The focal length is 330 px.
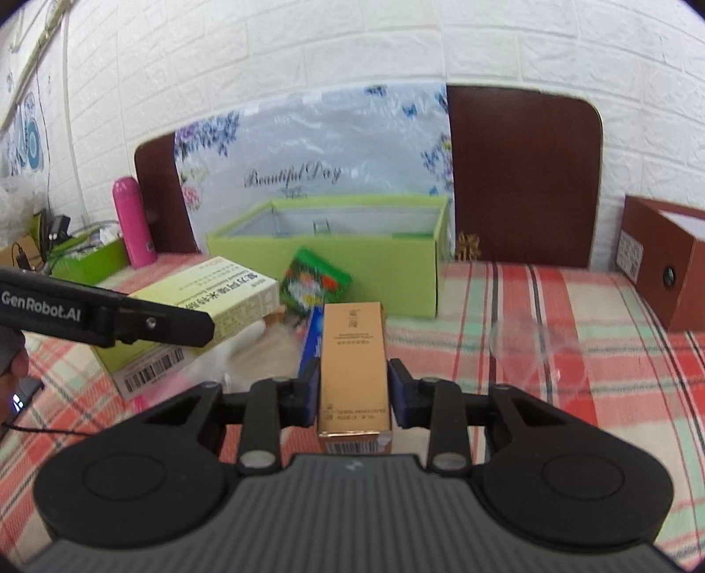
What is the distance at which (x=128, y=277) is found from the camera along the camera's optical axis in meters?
0.541

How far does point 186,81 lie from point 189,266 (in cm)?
35.2

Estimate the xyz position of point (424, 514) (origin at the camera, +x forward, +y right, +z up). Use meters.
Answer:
(0.043, 0.011, -0.036)

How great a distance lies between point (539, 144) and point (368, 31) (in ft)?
0.906

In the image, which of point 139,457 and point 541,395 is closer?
point 139,457

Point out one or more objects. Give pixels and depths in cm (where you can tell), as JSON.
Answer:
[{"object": "blurred clear plastic cup", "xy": [529, 348]}, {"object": "green floral packet", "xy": [314, 286], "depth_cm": 32.5}, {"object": "slim gold rectangular carton", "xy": [354, 379], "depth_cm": 12.6}, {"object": "pink bottle", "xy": [132, 221], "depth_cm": 55.6}, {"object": "blue box", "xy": [310, 340], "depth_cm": 28.3}]

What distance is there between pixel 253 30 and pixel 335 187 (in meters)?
0.308

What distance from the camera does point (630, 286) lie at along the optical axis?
31.1 cm

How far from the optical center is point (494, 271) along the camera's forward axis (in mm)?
392

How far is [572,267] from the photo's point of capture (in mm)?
392

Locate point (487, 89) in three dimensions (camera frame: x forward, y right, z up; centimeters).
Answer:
(33.0, 16.6, 24.7)

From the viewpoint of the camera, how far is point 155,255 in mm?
615

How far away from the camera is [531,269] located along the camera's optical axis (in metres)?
0.383

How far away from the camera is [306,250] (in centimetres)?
32.5

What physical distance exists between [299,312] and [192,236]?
0.380m

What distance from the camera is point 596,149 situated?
309 millimetres

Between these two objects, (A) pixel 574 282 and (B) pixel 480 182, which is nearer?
(A) pixel 574 282

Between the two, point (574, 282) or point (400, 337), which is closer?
point (400, 337)
